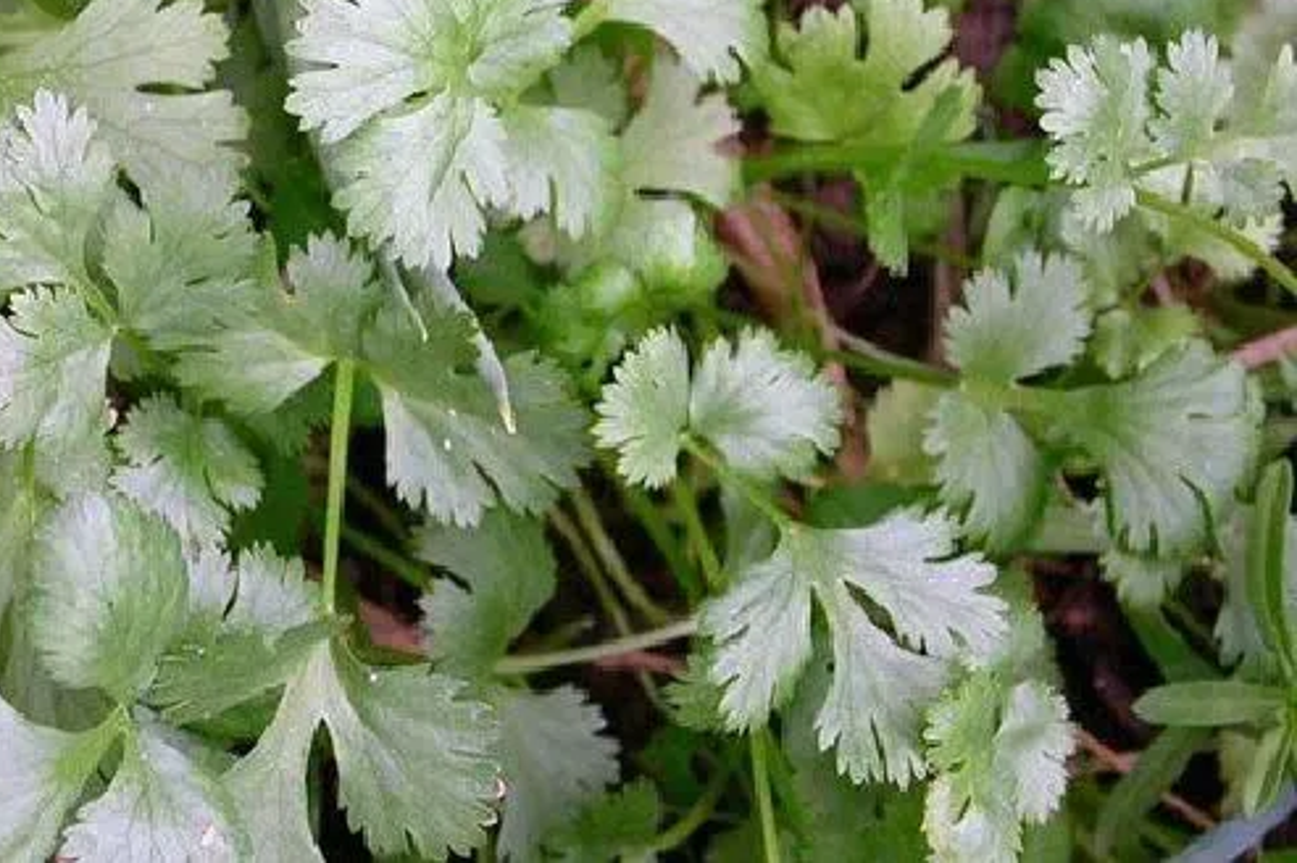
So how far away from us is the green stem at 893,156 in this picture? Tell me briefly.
That's 41cm.
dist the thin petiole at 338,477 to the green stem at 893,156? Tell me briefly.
I get 9cm.
